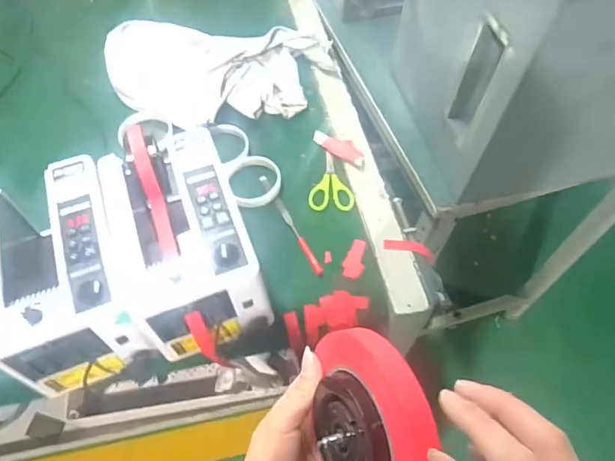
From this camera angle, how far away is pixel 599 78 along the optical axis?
51.8 cm

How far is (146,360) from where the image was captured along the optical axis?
0.52m

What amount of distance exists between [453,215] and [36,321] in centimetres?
56.3

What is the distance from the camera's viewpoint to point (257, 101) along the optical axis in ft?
2.45

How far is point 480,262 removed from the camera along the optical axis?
60.51 inches

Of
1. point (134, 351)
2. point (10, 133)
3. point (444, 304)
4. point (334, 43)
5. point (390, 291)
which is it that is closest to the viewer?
point (134, 351)

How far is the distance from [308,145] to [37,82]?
0.51 metres

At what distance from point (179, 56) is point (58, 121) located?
228 mm

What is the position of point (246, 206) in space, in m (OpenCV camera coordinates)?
(-0.086, -0.034, 0.652)

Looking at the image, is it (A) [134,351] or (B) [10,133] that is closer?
(A) [134,351]

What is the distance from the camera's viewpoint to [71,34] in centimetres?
89.2

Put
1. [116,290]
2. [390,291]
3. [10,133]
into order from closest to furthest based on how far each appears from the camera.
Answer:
[116,290] < [390,291] < [10,133]

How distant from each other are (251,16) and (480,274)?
42.49 inches

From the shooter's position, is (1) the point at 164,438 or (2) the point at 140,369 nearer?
(2) the point at 140,369

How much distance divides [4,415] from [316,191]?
2.302 feet

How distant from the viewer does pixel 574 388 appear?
1264 mm

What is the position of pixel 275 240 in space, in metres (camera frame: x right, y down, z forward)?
(-0.043, 0.014, 0.632)

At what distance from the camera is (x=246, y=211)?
651mm

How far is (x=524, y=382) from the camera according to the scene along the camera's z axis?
1.36 metres

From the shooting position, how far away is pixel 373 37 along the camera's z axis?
899mm

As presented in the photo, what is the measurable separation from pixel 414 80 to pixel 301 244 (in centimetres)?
33.5

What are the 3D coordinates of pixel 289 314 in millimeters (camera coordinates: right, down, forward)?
(-23, 104, 577)

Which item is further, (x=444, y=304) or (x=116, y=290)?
(x=444, y=304)
